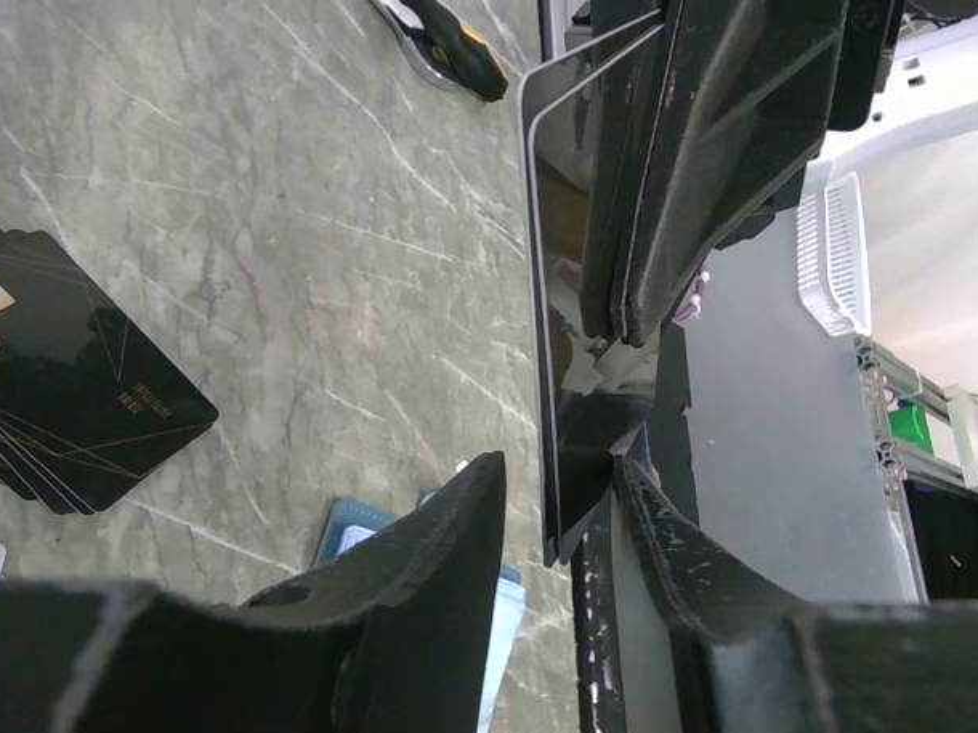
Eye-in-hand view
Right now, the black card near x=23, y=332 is 196 millimetres from the gripper tips.
